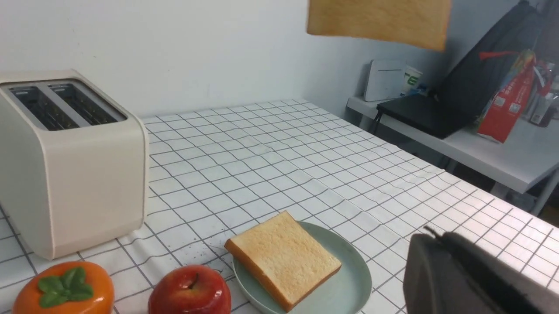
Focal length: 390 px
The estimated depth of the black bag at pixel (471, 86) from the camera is 143.0 cm.
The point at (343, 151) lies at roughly 90.7 cm from the camera.
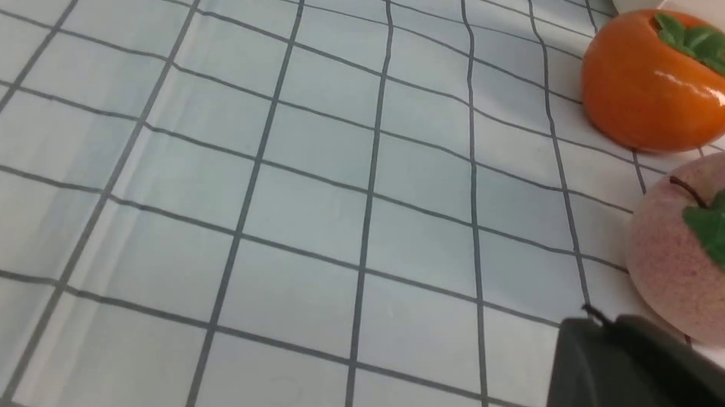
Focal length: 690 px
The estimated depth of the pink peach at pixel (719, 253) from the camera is 24.1 cm.
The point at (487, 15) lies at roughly 40.7 cm from the camera.
